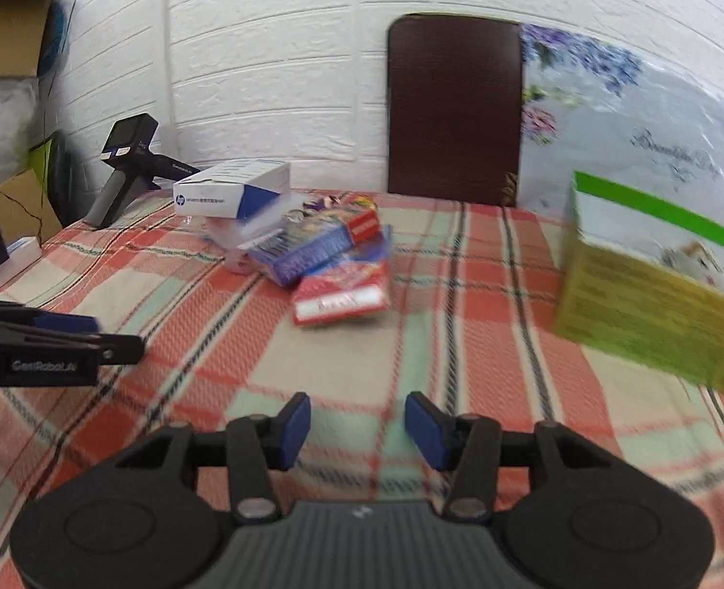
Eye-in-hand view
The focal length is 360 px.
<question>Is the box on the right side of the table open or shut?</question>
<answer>Open at the top</answer>
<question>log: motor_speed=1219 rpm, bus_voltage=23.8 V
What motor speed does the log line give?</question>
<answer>The motor speed is 1219 rpm.</answer>
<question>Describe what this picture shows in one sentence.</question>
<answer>A black gripper with blue fingertips faces a table with a plaid cloth, where small boxes and packets are piled near a green-edged box, in front of a white brick-patterned wall.</answer>
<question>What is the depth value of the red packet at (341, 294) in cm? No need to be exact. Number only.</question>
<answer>20</answer>
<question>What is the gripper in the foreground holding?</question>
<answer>Nothing, it is empty</answer>
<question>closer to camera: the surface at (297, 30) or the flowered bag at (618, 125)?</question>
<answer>flowered bag at (618, 125)</answer>
